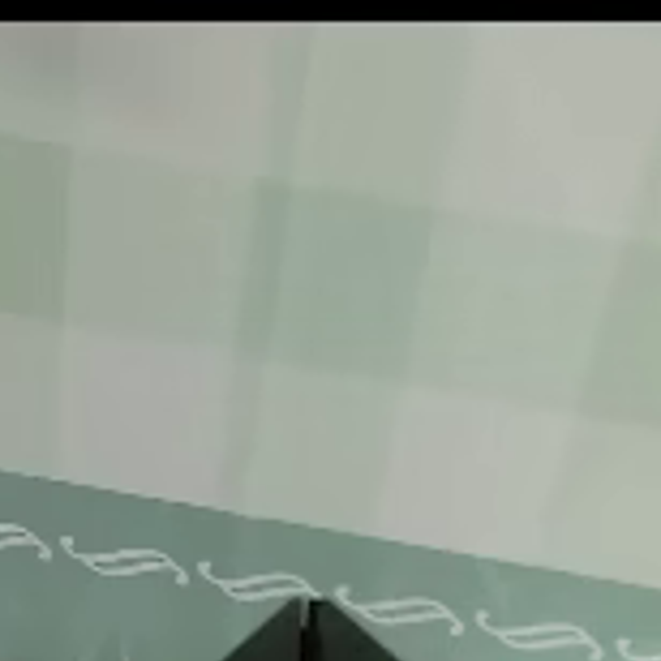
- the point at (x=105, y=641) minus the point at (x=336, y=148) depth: 1.6 inches
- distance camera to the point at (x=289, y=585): 10.0 inches
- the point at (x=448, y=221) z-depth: 8.8 inches
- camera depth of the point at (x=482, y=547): 9.8 inches
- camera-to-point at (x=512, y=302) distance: 9.0 inches
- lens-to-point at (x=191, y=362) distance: 9.4 inches
